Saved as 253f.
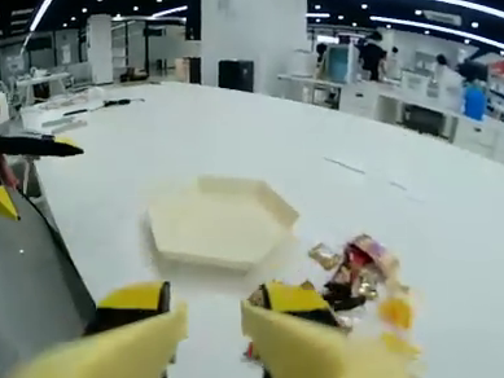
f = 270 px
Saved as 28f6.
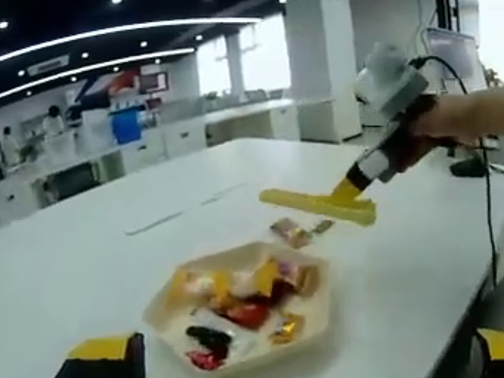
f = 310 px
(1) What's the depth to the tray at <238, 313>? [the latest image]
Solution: Approx. 0.3 metres.
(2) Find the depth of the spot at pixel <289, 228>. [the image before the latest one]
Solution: Approx. 0.4 metres.
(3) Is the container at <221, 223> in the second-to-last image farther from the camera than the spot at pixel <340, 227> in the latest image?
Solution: No.
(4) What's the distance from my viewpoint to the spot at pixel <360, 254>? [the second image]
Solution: Approx. 0.4 metres.
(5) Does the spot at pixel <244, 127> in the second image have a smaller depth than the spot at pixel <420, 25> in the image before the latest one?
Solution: Yes.
